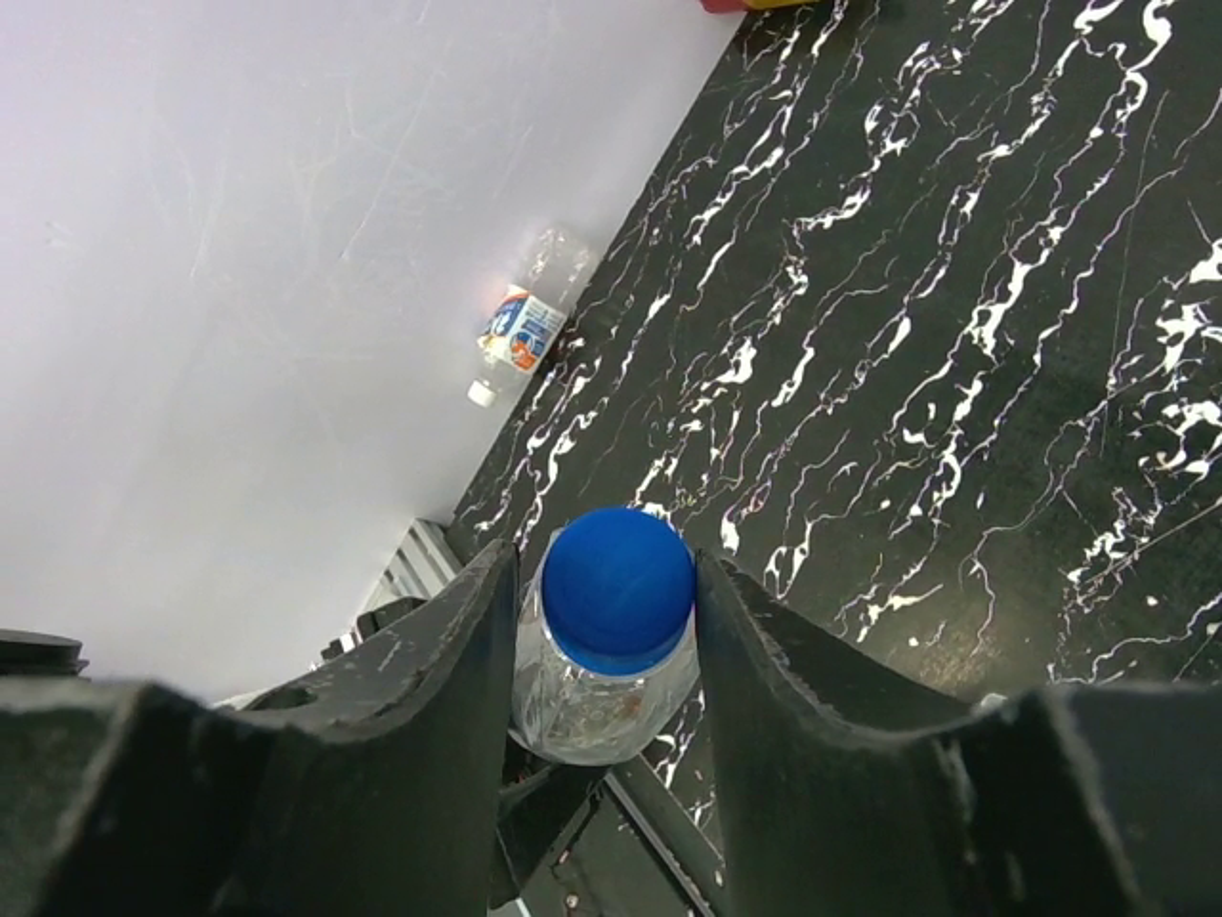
**Question:** Can you estimate how wide the bottle at pixel (x=520, y=335) actually is (cm)? Return JSON.
**Answer:** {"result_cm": 6.3}

**Question:** Calculate the distance from the bottle at pixel (x=520, y=335) to the blue cap at pixel (x=617, y=568). [cm] Return JSON.
**Answer:** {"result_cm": 63.0}

**Question:** Can u tell how long the bottle at pixel (x=520, y=335) is
[cm] Return JSON.
**Answer:** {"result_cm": 19.7}

**Question:** Check which of the blue cap at pixel (x=617, y=568) and the bottle at pixel (x=520, y=335) is farther from the camera. Return JSON.
**Answer:** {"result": "bottle"}

